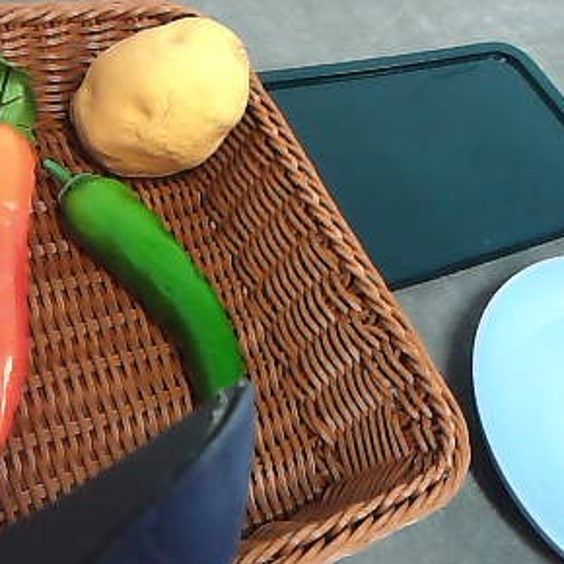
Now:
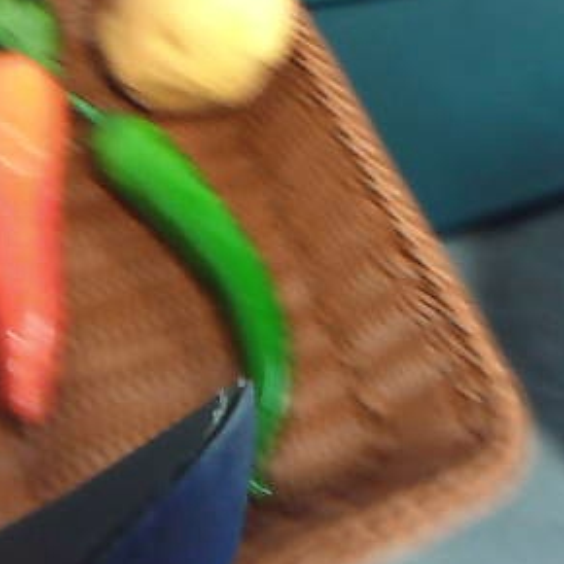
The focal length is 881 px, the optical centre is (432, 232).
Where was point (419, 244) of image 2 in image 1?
[367, 281]
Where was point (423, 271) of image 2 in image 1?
[371, 305]
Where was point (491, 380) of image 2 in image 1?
[435, 399]
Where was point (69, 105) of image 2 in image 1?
[43, 168]
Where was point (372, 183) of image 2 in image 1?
[324, 229]
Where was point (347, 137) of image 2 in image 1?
[300, 189]
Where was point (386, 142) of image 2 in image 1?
[339, 204]
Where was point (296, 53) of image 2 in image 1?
[255, 118]
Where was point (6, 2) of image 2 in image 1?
out of view
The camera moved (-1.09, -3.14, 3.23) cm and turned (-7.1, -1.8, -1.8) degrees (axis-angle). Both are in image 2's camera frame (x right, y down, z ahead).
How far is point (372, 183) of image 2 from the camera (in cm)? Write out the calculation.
Match in image 1: (324, 229)
Lens distortion: small
Corrected for the turn = (324, 229) rotated by (7.1, 1.8, 1.8) degrees = (353, 116)
Shift in y = 116 - 183 = -67 px
Pixels from centre = 116 - 232 = -116 px
Depth = (focal length * move down - pixels from centre * move ahead) / shift = (881 * (-3.14) - (-116) * 3.23) / (-67) = (-2766.34 - (-374.68)) / (-67) = -2391.66 / (-67) = 35.7 cm
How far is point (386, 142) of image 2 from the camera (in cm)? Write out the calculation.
Match in image 1: (339, 204)
Lens distortion: small
Corrected for the turn = (339, 204) rotated by (7.1, 1.8, 1.8) degrees = (369, 91)
Shift in y = 91 - 142 = -51 px
Pixels from centre = 91 - 232 = -141 px
Depth = (focal length * move down - pixels from centre * move ahead) / shift = (881 * (-3.14) - (-141) * 3.23) / (-51) = (-2766.34 - (-455.43)) / (-51) = -2310.91 / (-51) = 45.3 cm
